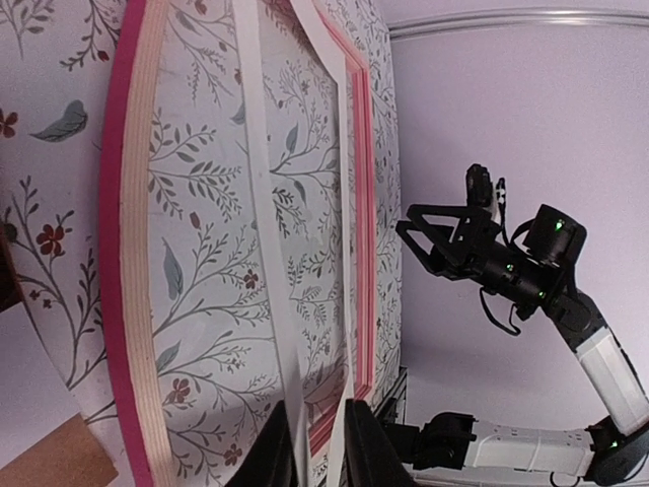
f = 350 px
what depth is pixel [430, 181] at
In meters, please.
roughly 0.656 m

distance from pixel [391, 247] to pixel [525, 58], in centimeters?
roughly 49.4 cm

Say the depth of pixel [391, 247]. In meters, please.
roughly 0.558 m

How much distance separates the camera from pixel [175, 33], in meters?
roughly 0.159 m

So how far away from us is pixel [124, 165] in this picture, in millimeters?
roughly 122 mm

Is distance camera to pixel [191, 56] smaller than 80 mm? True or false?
false

